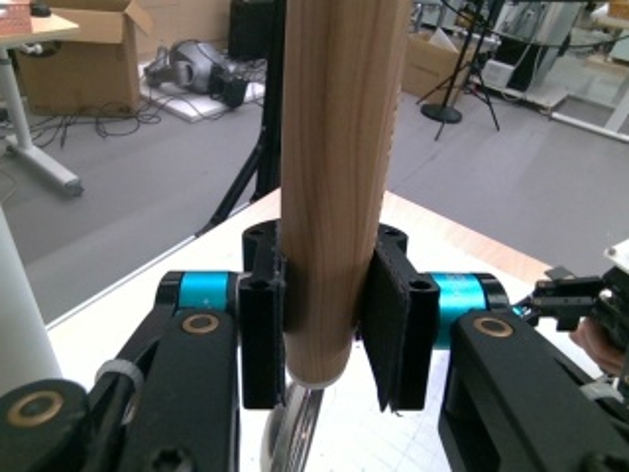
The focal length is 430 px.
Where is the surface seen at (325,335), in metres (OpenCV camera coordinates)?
(0.002, 0.022, 0.094)

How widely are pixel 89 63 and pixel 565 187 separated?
2467 mm

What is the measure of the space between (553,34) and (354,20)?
12.653 ft

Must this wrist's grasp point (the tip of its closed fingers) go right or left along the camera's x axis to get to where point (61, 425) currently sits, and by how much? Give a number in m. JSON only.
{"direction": "left", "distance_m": 0.031}

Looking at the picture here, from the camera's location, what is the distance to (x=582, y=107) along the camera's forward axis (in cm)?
342.7

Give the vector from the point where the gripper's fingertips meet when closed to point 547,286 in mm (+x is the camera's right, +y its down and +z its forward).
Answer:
(222, 42, 315)

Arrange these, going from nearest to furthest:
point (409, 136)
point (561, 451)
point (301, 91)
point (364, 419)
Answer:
point (561, 451), point (301, 91), point (364, 419), point (409, 136)

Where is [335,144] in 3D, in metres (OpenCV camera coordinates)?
(0.003, -0.016, 0.074)

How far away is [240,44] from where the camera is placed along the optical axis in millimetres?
3000

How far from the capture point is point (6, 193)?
1.529m

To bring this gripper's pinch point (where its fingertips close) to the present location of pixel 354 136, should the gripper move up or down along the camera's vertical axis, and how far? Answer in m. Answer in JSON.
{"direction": "up", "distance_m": 0.023}

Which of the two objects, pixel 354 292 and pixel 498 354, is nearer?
pixel 498 354

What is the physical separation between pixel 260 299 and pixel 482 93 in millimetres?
3572

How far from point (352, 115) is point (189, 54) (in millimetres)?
2598

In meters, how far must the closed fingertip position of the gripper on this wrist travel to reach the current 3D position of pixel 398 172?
2.114

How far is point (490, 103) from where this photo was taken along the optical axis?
10.062ft

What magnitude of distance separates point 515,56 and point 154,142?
8.844ft

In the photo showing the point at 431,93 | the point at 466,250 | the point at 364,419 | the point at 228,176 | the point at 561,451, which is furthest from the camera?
the point at 431,93

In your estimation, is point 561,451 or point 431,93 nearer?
point 561,451

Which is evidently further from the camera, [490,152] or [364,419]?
[490,152]

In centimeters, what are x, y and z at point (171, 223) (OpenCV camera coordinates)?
(-53.9, -4.8, 156.7)

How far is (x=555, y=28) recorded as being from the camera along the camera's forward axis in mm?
3188

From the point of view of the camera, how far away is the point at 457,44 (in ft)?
9.665

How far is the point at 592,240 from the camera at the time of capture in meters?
1.943

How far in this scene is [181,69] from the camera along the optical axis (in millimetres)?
2325

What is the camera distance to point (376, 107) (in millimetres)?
73

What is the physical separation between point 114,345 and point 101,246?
1.091 meters
